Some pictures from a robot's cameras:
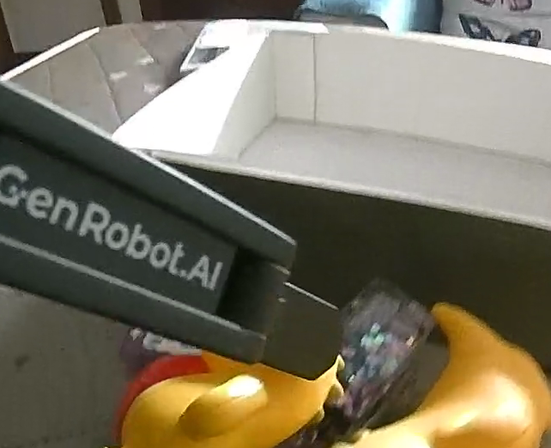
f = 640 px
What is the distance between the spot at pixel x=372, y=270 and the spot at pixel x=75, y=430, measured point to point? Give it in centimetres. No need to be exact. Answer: It comes to 14 centimeters.
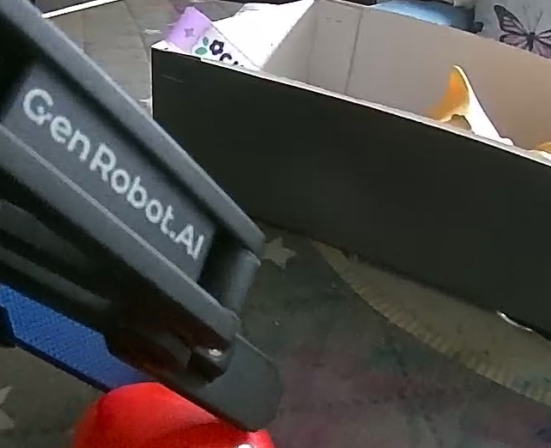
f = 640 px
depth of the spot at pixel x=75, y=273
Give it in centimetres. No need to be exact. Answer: The depth is 9 centimeters.
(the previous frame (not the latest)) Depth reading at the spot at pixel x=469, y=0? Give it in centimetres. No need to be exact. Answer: That's 154 centimeters.
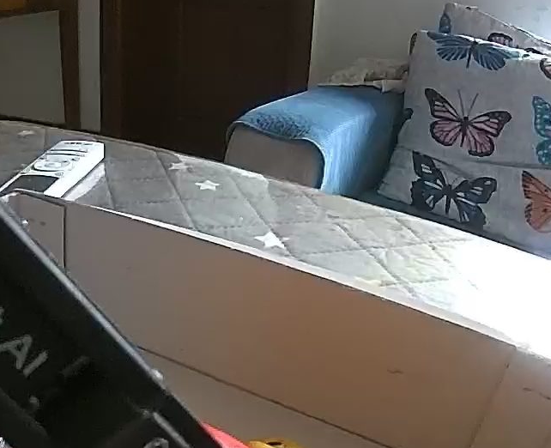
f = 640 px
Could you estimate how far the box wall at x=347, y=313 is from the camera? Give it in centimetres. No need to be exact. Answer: Estimated at 26 centimeters.
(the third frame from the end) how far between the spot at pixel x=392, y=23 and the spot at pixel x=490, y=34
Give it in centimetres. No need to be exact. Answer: Around 33 centimeters.
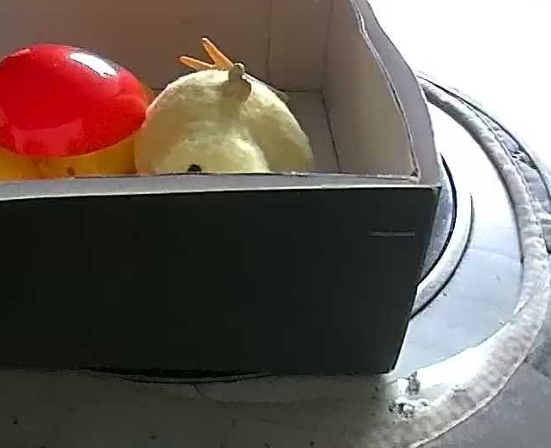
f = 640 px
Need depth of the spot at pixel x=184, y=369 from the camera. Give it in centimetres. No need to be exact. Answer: 18 centimeters.
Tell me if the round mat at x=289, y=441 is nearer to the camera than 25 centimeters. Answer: yep
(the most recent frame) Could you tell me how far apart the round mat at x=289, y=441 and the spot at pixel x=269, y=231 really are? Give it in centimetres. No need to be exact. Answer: That's roughly 6 centimeters.
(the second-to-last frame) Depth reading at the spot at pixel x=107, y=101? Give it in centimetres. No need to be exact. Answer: It's 243 centimeters away.
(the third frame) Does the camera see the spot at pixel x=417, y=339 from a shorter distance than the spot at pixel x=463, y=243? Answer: yep
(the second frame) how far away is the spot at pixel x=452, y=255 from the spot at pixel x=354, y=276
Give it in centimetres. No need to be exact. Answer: I get 4 centimeters.
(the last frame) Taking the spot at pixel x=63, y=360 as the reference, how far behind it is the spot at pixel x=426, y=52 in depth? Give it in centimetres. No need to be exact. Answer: 21 centimeters, approximately.
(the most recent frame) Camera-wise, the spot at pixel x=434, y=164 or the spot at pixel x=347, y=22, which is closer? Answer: The spot at pixel x=434, y=164 is in front.
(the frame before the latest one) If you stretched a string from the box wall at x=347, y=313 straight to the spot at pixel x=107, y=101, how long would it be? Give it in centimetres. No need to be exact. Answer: Best guess: 234 centimeters.
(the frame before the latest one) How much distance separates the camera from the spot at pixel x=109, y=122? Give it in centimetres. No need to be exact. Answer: Around 246 centimeters.
